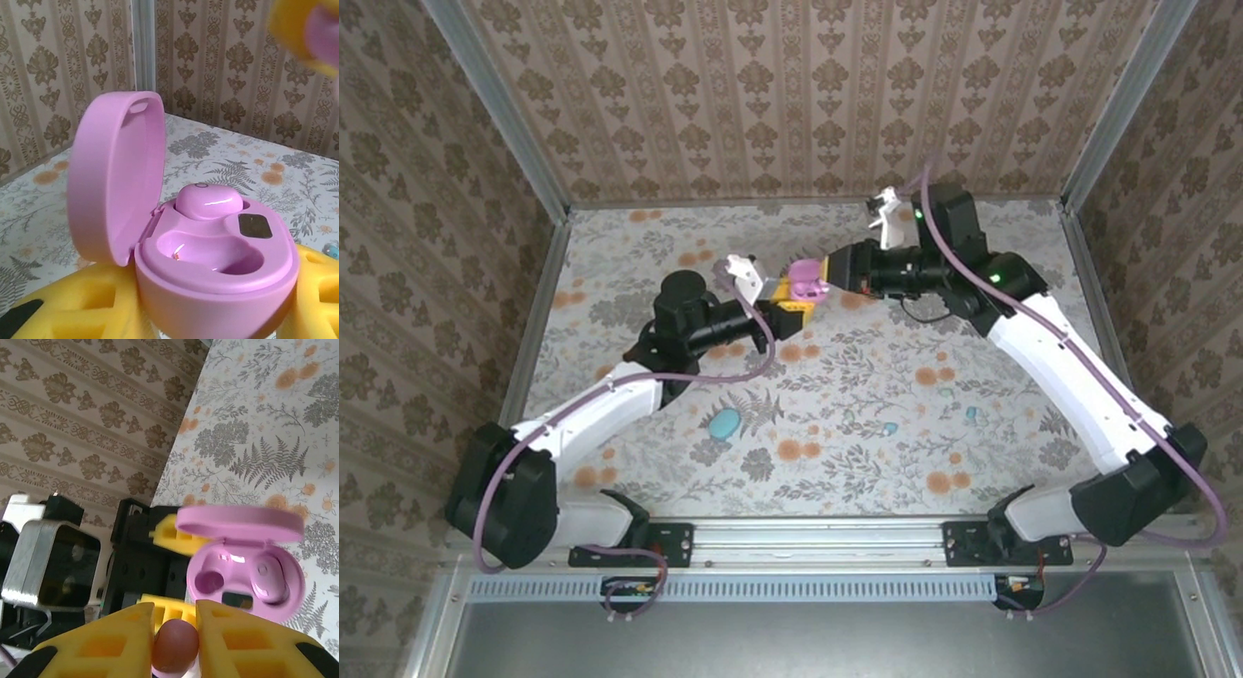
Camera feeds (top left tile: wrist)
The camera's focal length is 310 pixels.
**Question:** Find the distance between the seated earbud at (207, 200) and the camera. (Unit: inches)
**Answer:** 3.5 inches

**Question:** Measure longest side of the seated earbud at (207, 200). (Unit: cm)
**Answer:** 2.1 centimetres

